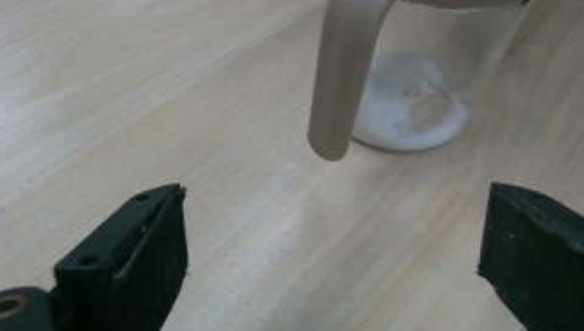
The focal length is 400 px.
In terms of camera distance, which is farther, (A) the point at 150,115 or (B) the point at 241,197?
(A) the point at 150,115

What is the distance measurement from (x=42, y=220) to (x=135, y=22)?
0.141 m

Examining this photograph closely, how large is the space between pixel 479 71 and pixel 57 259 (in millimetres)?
184

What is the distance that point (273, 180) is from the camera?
0.580 feet

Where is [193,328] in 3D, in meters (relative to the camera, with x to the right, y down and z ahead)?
(-0.034, 0.057, 0.136)

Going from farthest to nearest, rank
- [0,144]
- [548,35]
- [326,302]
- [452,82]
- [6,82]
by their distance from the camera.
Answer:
1. [548,35]
2. [6,82]
3. [0,144]
4. [452,82]
5. [326,302]

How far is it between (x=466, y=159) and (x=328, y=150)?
0.262ft

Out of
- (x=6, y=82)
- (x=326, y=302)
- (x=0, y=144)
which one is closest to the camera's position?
(x=326, y=302)

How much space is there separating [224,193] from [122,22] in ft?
0.481

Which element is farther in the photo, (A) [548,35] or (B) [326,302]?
(A) [548,35]

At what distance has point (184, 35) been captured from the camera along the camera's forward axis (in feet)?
0.794

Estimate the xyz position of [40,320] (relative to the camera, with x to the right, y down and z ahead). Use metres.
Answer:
(-0.037, 0.023, 0.058)

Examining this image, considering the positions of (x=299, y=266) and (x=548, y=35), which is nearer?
(x=299, y=266)

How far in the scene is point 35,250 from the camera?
6.01 inches

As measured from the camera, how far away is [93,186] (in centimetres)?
17.2

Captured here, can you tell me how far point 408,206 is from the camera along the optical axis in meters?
0.171

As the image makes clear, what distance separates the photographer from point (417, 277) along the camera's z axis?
0.151 meters

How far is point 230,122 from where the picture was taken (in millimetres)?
199

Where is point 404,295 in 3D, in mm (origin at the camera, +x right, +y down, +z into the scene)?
(43, 49, 146)

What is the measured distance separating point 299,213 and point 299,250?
17 millimetres

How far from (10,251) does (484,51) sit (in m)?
0.199

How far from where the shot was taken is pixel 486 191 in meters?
0.177

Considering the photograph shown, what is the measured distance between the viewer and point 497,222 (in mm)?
88
